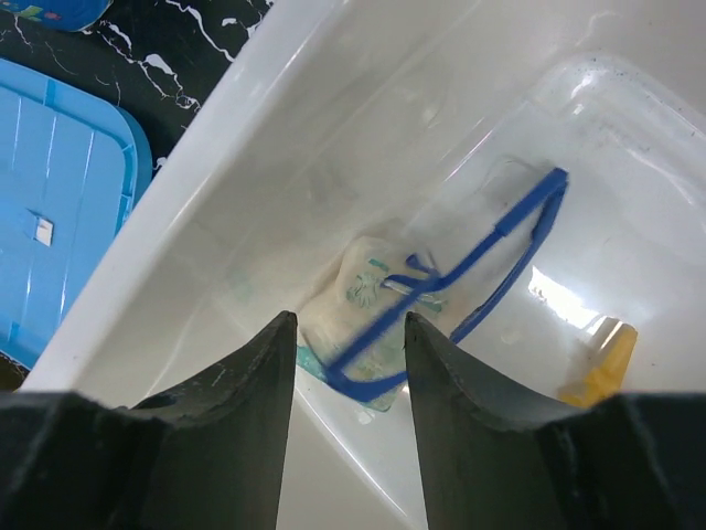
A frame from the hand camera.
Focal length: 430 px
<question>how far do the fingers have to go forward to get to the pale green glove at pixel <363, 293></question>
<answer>I'd say 5.7 centimeters.</answer>
